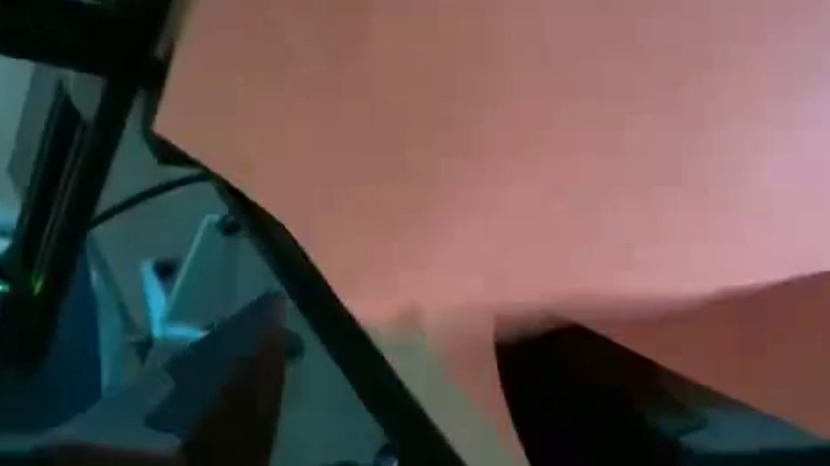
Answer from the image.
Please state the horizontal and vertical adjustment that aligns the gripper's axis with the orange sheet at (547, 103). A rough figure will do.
5 cm to the right and 3 cm up
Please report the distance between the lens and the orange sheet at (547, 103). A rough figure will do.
16 cm
